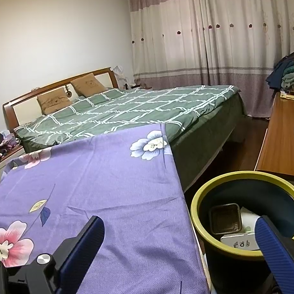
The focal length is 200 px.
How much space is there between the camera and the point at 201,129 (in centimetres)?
127.8

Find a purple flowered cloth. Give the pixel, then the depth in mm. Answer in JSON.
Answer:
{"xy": [104, 186], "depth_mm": 398}

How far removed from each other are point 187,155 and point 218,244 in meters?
0.900

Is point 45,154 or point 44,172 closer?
point 44,172

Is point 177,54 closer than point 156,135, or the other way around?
point 156,135

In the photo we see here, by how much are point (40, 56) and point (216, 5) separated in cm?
266.0

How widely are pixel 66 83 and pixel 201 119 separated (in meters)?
2.168

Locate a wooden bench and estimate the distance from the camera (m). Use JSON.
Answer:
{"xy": [283, 148], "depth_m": 0.701}

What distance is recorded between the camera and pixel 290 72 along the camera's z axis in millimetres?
1628

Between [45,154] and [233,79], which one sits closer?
[45,154]

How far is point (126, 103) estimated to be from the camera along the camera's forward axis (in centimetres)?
222.7

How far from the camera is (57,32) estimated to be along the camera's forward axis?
2374 mm

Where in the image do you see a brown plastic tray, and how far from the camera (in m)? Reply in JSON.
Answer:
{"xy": [224, 218], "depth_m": 0.387}

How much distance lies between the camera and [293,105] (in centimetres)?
122.6

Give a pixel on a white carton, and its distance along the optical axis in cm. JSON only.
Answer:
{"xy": [240, 241], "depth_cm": 27.9}

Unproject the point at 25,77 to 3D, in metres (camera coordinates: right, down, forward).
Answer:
(-1.661, -0.953, 2.174)

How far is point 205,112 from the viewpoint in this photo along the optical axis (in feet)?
4.661

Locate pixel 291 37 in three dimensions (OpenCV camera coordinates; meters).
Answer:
(1.935, -1.652, 1.926)

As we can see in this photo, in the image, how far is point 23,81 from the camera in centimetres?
215.9

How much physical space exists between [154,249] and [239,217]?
0.241 metres

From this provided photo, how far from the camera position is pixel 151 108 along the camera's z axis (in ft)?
5.499
